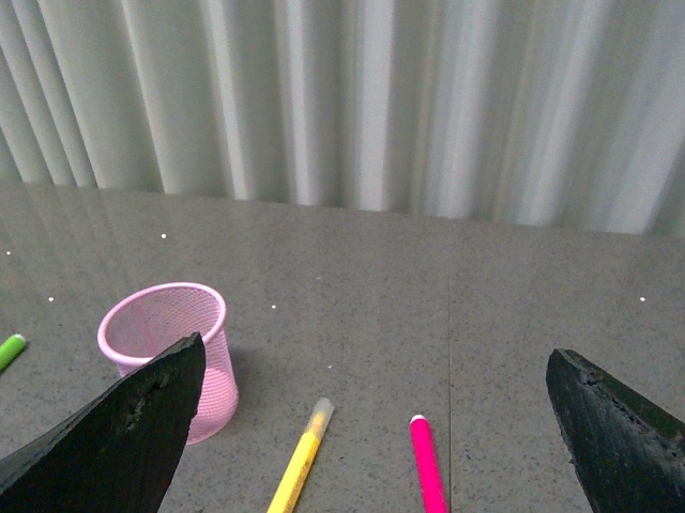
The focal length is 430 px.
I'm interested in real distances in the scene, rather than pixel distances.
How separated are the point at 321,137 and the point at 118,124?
0.36 meters

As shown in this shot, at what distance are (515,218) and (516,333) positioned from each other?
287 millimetres

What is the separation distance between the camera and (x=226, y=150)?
0.72 m

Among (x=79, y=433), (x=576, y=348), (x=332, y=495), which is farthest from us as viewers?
(x=576, y=348)

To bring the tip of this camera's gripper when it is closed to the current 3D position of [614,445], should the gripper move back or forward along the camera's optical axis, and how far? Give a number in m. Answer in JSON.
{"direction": "back", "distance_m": 0.023}

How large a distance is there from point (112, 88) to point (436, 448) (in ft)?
2.37

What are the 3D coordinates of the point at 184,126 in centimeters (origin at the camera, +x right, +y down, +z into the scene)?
(-25.8, -22.1, 69.4)

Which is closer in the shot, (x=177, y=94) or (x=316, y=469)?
(x=316, y=469)

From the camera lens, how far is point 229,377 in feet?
1.11

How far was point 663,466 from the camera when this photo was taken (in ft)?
0.22

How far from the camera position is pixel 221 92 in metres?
0.66

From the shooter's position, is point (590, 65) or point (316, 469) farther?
point (590, 65)

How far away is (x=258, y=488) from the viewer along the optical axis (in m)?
0.30

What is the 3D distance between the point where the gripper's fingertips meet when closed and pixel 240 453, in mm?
268

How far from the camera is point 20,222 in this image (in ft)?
2.13

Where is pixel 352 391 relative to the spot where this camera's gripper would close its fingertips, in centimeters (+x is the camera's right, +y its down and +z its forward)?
(0.1, 9.2, 27.3)

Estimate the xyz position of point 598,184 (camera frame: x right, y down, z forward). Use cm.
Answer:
(37.7, -11.4, 62.3)

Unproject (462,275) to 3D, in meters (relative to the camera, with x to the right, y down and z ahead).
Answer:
(0.149, 0.017, 0.527)

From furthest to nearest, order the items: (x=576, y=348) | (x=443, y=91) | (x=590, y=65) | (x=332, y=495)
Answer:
(x=443, y=91)
(x=590, y=65)
(x=576, y=348)
(x=332, y=495)

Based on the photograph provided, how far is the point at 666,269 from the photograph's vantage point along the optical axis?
21.40 inches

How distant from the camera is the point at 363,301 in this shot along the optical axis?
1.584 ft

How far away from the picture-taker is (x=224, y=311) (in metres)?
0.31

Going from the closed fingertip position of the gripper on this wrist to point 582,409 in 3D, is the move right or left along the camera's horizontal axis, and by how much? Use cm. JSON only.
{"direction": "right", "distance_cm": 4.1}

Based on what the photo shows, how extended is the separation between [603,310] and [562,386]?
0.45 meters

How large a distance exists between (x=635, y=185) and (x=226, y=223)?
1.945 feet

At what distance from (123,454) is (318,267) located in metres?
0.48

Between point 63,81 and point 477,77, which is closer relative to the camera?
point 477,77
